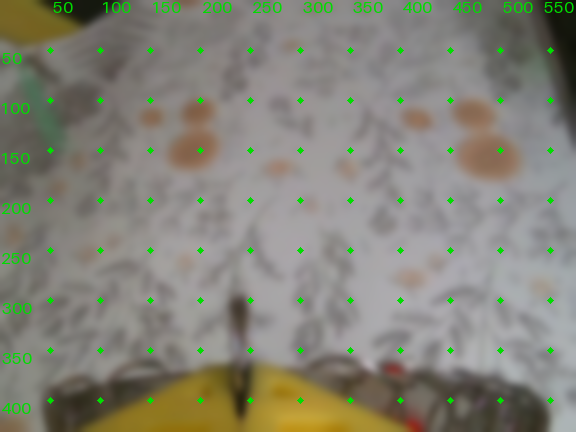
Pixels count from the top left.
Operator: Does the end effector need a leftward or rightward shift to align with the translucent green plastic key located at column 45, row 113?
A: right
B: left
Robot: B: left
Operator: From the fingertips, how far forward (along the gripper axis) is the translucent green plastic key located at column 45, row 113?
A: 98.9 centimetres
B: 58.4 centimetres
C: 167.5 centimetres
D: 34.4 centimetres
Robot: D: 34.4 centimetres
